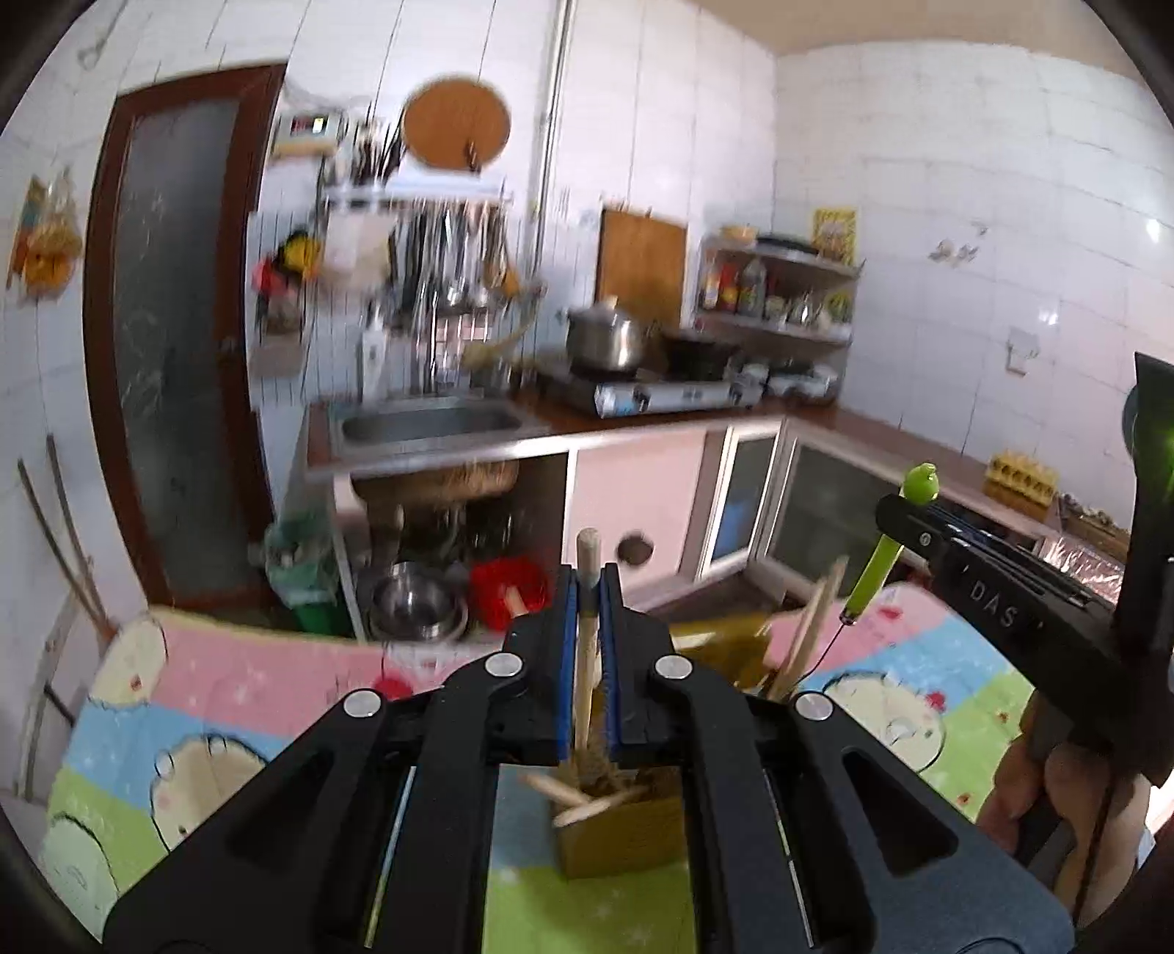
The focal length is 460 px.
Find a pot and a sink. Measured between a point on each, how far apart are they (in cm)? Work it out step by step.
Pot: at (606, 342), depth ≈ 126.6 cm
Sink: at (434, 426), depth ≈ 107.9 cm
Offset across the image ≈ 50.5 cm
Depth offset = 126.6 - 107.9 = 18.7 cm
Total distance = √(offset across the image² + depth offset²) = √(50.5² + 18.7²) = 53.9 cm
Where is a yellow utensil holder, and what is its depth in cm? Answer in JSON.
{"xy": [624, 830], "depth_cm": 17.9}
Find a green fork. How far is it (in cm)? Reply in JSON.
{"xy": [877, 569], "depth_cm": 17.6}
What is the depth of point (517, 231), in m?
1.358
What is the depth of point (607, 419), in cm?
121.6
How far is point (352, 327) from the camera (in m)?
1.203
